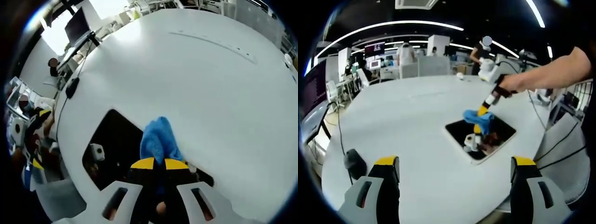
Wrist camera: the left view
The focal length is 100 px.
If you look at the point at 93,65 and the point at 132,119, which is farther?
the point at 93,65

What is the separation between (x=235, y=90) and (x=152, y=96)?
163mm

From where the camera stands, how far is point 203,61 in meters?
0.175

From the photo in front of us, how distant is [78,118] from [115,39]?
0.420 m

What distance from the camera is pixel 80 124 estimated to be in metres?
0.214

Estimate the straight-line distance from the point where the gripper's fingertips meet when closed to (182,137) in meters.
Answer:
0.039

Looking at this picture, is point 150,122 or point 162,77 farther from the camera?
point 162,77

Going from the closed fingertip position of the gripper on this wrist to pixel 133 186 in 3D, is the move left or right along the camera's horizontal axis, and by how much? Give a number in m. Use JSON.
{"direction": "left", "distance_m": 0.026}

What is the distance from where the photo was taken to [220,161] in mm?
108

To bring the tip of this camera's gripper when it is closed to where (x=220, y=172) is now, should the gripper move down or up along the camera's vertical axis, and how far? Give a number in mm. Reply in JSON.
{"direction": "down", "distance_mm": 31}

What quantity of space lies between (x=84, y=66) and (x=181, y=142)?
532 mm

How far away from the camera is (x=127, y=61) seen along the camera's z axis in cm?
24.1

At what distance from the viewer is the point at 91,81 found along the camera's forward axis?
265mm

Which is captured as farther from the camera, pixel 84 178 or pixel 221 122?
pixel 84 178

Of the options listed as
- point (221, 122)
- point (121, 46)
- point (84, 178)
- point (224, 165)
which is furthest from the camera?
point (121, 46)

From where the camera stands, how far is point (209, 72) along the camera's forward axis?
0.532 feet

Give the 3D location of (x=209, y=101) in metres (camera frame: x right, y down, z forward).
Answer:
(0.091, -0.021, 0.144)

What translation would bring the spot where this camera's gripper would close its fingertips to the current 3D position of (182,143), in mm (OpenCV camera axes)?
(29, -13, 7)

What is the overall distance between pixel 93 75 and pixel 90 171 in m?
0.297

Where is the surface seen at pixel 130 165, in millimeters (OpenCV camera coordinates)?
(-39, 83, 139)

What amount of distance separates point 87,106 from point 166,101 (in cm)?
21.6

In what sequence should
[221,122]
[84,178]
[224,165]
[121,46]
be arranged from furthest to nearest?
[121,46], [84,178], [221,122], [224,165]

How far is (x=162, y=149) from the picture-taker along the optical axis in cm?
11.3

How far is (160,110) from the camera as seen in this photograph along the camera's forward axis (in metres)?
0.163

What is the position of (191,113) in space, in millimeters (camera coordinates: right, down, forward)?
(58, 0, 146)

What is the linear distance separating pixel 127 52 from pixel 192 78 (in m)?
0.231

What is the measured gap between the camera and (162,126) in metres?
0.128
